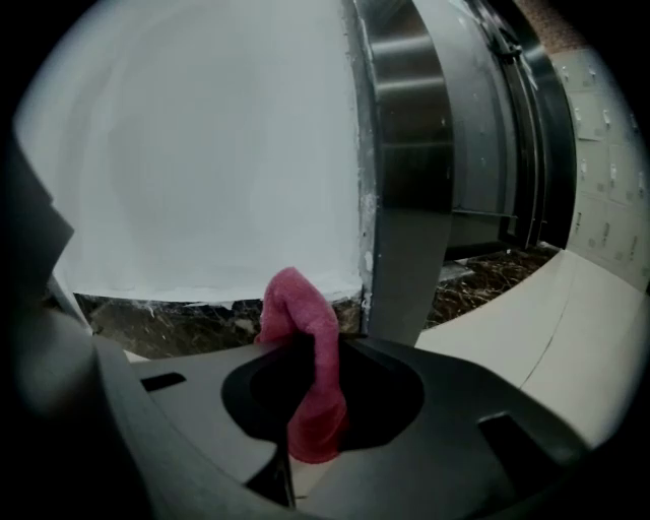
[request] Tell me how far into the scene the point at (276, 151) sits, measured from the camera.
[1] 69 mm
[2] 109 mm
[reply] [2] 109 mm
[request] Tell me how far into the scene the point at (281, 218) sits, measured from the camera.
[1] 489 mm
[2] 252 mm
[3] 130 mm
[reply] [3] 130 mm
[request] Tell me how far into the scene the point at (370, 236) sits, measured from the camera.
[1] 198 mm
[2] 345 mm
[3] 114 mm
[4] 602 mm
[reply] [3] 114 mm
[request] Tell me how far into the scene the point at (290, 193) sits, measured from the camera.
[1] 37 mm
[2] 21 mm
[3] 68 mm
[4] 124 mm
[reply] [4] 124 mm
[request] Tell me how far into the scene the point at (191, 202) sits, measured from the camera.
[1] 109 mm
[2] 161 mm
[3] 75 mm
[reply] [1] 109 mm
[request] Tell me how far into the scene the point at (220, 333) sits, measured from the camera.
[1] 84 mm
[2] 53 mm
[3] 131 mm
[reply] [3] 131 mm
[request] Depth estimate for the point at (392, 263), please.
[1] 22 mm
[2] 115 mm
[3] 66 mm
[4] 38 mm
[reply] [2] 115 mm
